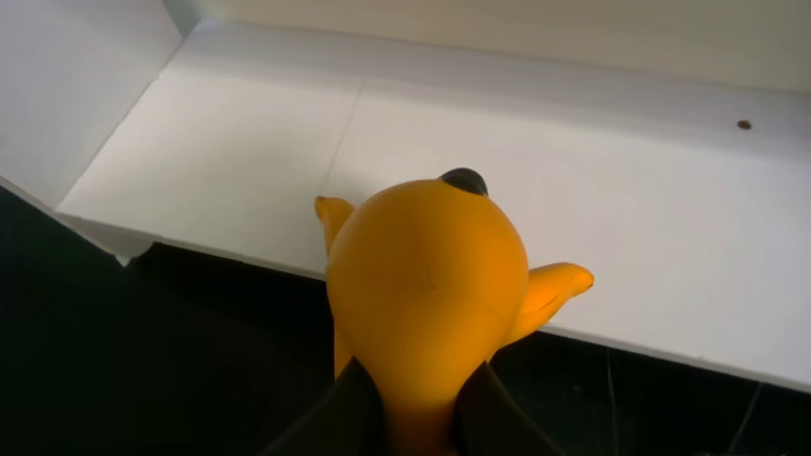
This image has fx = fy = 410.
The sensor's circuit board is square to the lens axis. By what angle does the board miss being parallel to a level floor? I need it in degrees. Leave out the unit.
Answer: 30
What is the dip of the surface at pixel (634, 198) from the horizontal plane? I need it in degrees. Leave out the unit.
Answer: 0
